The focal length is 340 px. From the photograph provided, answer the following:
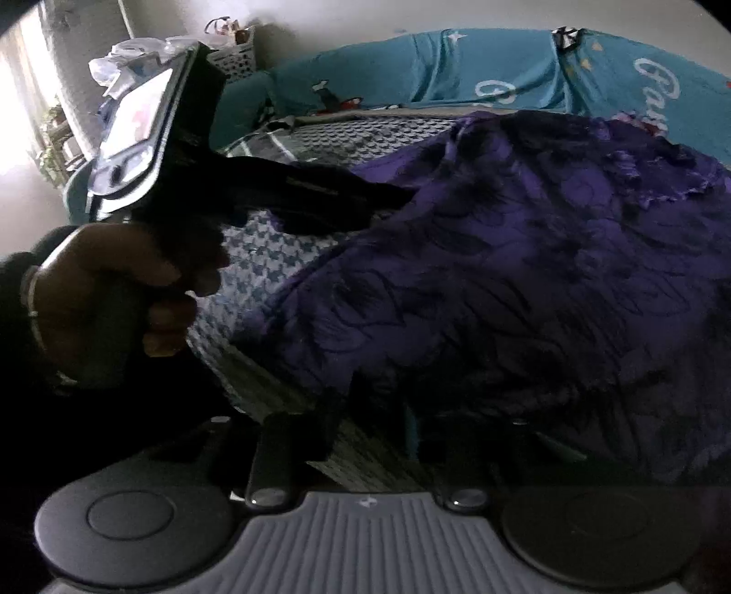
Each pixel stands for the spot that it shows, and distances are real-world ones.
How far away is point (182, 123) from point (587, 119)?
1.509ft

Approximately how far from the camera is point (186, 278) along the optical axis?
0.574ft

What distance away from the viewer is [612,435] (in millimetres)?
125

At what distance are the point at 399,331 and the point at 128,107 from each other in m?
0.22

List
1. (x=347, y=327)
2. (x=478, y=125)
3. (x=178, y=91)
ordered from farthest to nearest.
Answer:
(x=478, y=125)
(x=347, y=327)
(x=178, y=91)

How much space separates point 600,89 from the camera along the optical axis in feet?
1.14

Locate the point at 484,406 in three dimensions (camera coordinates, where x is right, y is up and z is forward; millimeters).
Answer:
(58, -44, 157)

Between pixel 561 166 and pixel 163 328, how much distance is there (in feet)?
1.23

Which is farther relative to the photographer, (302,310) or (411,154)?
(411,154)

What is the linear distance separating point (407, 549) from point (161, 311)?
0.17m

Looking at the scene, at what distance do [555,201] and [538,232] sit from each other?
0.196ft

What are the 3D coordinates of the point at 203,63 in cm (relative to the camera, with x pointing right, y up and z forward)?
(-8.4, 13.1, 12.4)

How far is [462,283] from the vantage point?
20.3 cm

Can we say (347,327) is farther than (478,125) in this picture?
No

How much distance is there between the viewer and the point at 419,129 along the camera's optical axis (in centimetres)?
48.8

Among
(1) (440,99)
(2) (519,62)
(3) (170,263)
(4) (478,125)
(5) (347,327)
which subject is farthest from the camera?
(1) (440,99)

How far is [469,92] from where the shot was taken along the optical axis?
489mm

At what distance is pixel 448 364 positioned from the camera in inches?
6.98

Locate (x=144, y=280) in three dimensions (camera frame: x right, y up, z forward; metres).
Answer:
(-0.116, 0.020, 0.150)

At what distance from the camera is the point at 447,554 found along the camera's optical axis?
42mm

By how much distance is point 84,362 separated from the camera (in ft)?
0.43

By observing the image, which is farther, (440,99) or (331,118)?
(331,118)
